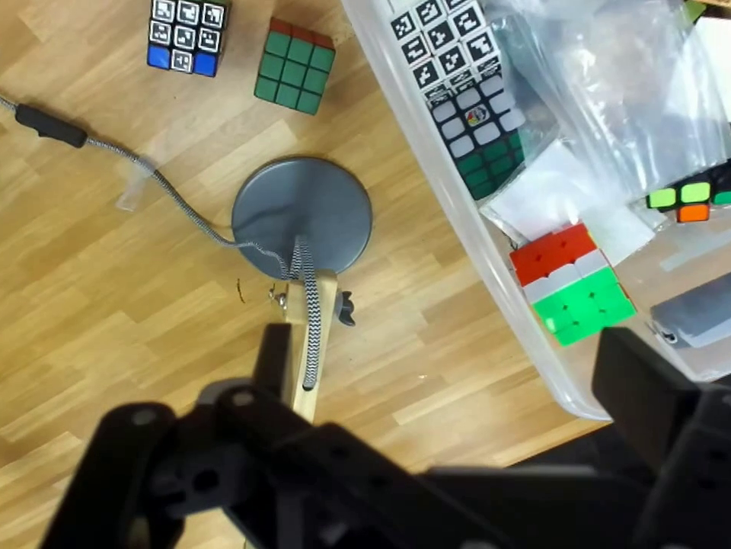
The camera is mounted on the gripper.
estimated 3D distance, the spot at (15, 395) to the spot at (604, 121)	704 mm
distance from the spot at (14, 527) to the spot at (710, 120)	978 mm
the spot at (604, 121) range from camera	356 mm
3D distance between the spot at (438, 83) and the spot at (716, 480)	309 mm
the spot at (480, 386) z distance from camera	741 mm
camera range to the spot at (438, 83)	356 mm
